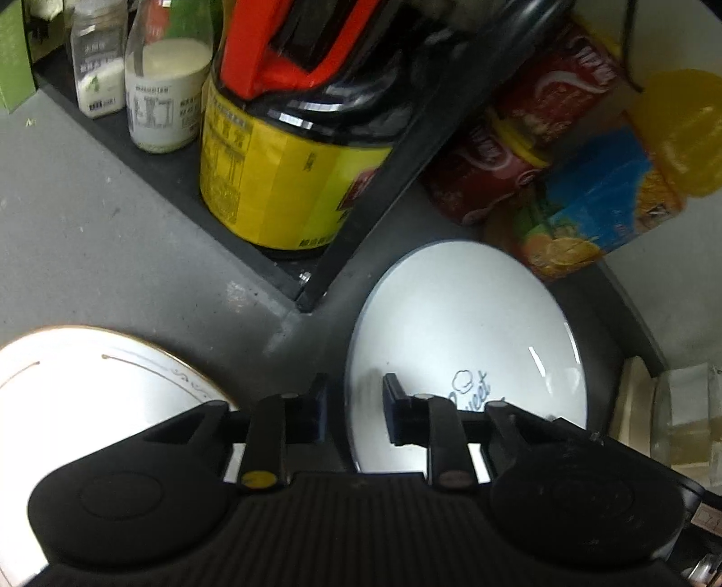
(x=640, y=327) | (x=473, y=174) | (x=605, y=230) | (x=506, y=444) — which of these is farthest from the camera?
(x=640, y=327)

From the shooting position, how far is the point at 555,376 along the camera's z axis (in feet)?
0.718

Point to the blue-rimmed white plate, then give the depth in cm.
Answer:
[469,334], 21.6 cm

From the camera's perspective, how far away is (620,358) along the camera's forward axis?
315mm

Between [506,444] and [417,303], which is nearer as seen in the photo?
[506,444]

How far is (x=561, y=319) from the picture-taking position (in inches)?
8.82

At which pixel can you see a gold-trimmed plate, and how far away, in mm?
(90,398), 114 mm

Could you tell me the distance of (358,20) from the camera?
79 millimetres

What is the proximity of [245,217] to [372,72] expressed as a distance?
8.5 centimetres

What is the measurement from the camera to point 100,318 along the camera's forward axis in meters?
0.141

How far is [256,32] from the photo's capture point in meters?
0.074

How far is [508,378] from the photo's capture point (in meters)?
0.221

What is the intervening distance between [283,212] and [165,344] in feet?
0.302

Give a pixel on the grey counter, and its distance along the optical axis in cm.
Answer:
[113, 252], 15.4 cm

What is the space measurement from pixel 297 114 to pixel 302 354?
123 mm

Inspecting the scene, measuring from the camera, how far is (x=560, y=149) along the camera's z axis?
0.186 m

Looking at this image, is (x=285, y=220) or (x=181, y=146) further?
(x=181, y=146)

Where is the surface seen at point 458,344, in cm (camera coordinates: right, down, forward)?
(6.6, 2.9, 21.3)

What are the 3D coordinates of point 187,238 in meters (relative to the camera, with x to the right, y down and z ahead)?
(-0.099, -0.036, 0.176)

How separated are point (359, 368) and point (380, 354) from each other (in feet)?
0.070
